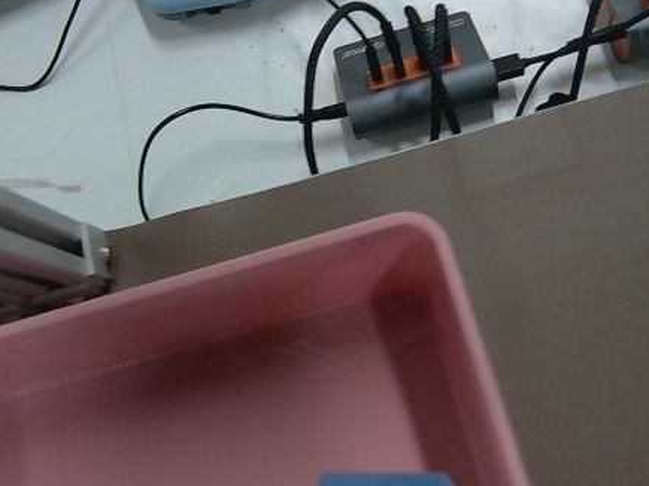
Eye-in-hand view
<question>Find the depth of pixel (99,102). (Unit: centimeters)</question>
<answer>49.1 centimeters</answer>
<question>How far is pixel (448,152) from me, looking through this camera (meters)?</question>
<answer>0.330 meters</answer>
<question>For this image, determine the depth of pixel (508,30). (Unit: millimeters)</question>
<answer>449 millimeters</answer>
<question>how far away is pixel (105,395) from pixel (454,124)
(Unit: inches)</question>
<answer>8.7 inches</answer>
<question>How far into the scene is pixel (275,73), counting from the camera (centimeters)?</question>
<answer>47.2 centimeters</answer>
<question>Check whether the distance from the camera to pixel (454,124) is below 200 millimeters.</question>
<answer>nope</answer>
